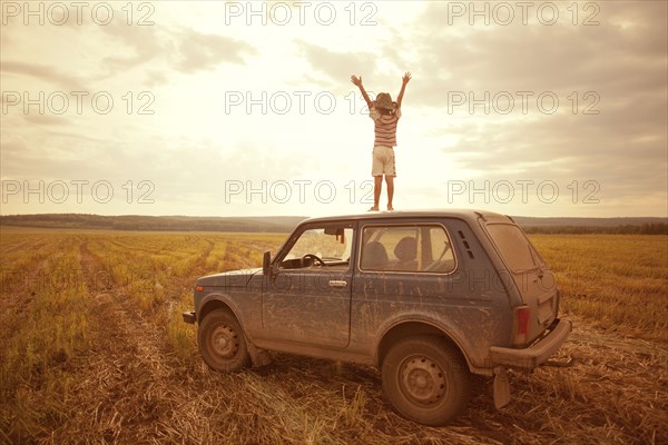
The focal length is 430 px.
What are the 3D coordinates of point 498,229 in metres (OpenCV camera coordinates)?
(1.60, 0.07, 4.15)

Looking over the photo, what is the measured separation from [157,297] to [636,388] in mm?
9308

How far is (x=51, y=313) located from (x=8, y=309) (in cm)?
140

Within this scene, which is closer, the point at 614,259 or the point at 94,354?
the point at 94,354

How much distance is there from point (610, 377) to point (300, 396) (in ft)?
12.0

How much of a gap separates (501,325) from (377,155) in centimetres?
423

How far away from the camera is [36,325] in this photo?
714cm

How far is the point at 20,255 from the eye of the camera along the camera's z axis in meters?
24.4

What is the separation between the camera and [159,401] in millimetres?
4426

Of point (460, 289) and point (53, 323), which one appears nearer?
point (460, 289)

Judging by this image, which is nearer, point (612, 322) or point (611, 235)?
point (612, 322)

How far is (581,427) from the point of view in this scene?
149 inches

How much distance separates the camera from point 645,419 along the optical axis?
3.82 meters

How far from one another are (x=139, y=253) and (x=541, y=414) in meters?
26.0

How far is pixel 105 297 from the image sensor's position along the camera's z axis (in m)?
10.8

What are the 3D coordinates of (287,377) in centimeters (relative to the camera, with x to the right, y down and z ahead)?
(-55, 186, 510)

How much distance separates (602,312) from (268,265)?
703 centimetres

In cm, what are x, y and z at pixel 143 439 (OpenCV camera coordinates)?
(-166, 190, 371)

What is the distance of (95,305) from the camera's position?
31.6 ft

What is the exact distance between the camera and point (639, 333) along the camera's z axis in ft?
22.9

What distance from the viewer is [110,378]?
507cm

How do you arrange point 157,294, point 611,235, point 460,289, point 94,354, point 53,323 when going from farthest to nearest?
point 611,235 > point 157,294 > point 53,323 > point 94,354 > point 460,289

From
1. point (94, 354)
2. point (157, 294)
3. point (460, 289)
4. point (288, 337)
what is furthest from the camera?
point (157, 294)
